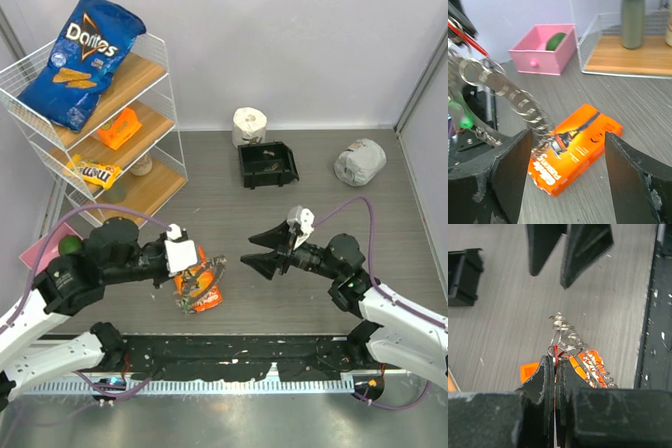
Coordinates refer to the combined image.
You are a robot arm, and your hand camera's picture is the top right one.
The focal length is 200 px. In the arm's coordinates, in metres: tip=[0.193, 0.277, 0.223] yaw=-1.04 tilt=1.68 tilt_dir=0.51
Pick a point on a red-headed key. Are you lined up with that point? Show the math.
Red-headed key: at (459, 33)
Where the gripper would land if lowered straight down: (594, 223)
Error right in the picture ≈ -0.077 m
Error up in the picture ≈ 0.064 m
Picture right, in the arm's axes = (cos(yaw), sin(yaw)) = (cos(-1.04), sin(-1.04)) = (0.506, -0.862)
Picture up, in the arm's axes = (-sin(yaw), cos(yaw)) = (0.862, 0.506)
Move = error right × picture right + error up × picture up = -0.077 × (0.506, -0.862) + 0.064 × (0.862, 0.506) = (0.016, 0.099) m
New position = tip + move = (0.193, 0.277) + (0.016, 0.099) = (0.209, 0.376) m
Distance to move = √(0.016² + 0.099²) = 0.100 m
Lined up (within 0.02 m)? 0.100 ≥ 0.02, so no
